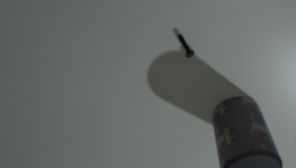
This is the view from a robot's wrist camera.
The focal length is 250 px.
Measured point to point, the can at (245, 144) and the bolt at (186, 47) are 13.4 centimeters apart.
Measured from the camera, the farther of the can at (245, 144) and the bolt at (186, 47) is the bolt.
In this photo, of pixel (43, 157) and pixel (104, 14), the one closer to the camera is pixel (104, 14).
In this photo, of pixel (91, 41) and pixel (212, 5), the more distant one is pixel (91, 41).
